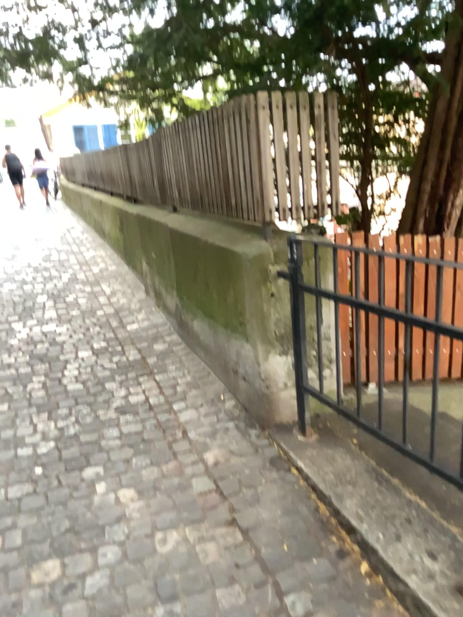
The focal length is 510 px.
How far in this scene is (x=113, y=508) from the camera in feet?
6.84

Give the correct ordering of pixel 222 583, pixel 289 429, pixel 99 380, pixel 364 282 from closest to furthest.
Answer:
pixel 222 583 < pixel 364 282 < pixel 289 429 < pixel 99 380

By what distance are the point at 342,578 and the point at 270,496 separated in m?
0.48

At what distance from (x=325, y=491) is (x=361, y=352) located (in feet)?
2.30

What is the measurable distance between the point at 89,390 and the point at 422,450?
1918mm

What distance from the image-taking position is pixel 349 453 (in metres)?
2.31

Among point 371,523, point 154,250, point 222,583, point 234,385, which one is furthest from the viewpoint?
point 154,250

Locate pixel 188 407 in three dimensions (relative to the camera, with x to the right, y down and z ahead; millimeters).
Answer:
(-247, 561, 2846)

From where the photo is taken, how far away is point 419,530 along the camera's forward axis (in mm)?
1789

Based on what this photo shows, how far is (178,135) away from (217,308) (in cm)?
134

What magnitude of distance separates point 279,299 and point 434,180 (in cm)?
130

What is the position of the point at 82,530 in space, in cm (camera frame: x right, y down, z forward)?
(-58, 86, 197)

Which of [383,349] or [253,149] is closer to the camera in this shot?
[253,149]

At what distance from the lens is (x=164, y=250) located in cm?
392

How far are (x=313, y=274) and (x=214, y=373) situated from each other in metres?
1.09

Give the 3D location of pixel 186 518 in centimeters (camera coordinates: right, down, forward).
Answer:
(-19, 84, 202)

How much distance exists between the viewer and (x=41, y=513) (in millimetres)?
2068

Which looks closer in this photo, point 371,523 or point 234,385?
point 371,523

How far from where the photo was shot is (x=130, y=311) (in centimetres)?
461

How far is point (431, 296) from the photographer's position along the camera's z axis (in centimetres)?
270

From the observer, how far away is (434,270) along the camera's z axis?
2.66 m

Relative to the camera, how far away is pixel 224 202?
290 centimetres

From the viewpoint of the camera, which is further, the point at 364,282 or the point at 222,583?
the point at 364,282
